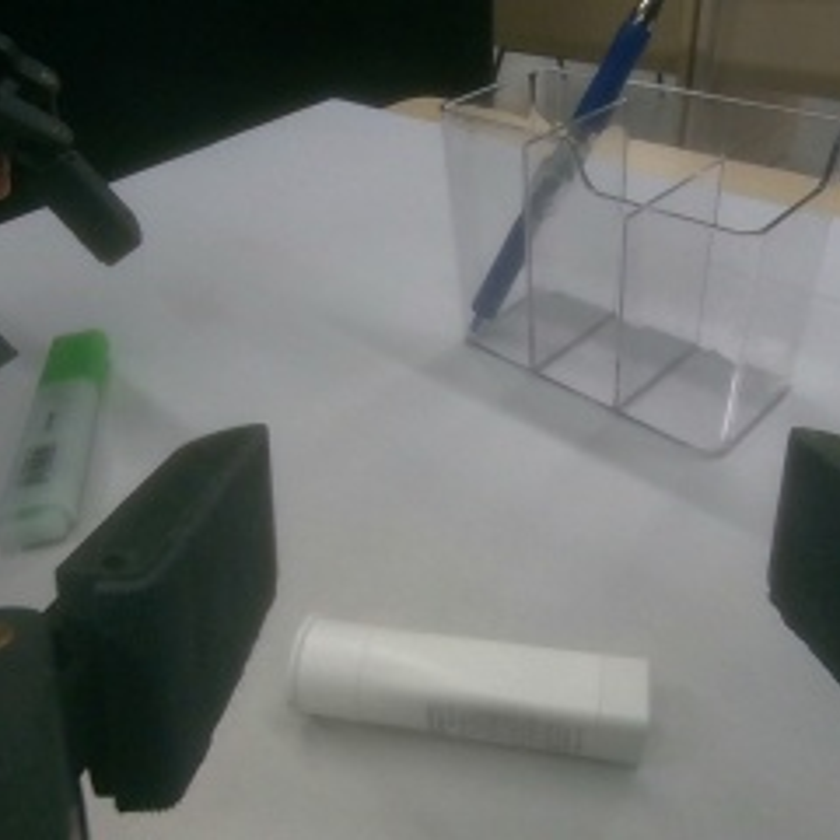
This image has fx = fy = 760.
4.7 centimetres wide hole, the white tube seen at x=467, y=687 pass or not yep
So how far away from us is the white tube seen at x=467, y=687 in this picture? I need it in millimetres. 183 millimetres
